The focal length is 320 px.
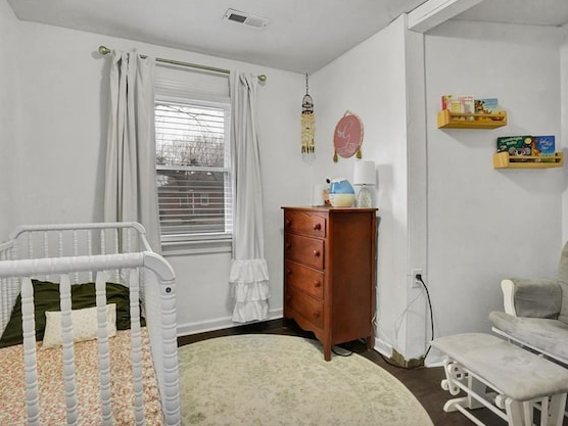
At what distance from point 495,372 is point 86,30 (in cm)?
318

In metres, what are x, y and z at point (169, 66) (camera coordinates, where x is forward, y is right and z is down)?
(2.53, -0.93, -1.17)

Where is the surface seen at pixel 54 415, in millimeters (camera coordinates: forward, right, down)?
(915, -677, 596)

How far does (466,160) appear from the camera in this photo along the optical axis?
2.29 meters

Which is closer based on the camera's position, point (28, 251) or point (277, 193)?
point (28, 251)

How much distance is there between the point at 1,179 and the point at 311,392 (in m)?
2.15

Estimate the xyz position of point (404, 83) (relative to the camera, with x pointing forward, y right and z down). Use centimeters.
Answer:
(216, 79, -86)

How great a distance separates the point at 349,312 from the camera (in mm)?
2305

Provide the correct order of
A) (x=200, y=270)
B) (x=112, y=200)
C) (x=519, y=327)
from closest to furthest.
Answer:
(x=519, y=327) → (x=112, y=200) → (x=200, y=270)

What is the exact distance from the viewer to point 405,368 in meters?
2.17

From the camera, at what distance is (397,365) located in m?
2.21

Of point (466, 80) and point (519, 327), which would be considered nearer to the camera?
point (519, 327)

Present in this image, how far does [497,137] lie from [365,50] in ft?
3.76

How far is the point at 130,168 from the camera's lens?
2.25 m

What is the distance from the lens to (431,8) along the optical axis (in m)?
1.98

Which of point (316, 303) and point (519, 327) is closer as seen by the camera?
point (519, 327)

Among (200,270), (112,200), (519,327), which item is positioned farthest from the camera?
(200,270)

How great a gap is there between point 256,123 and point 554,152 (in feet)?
7.13

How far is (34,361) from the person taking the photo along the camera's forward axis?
73 centimetres

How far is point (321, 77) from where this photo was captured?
3.02 metres

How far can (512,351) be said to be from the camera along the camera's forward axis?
1.61m

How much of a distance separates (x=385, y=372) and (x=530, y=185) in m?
1.70

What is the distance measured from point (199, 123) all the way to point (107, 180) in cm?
91
